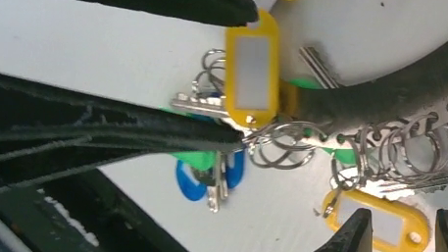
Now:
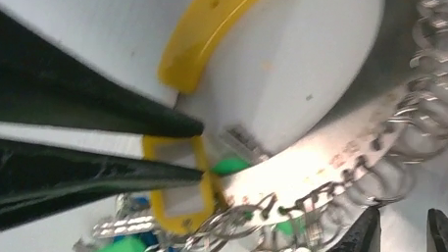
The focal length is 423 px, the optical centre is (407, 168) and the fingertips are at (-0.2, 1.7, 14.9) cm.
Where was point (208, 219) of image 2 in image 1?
[271, 124]
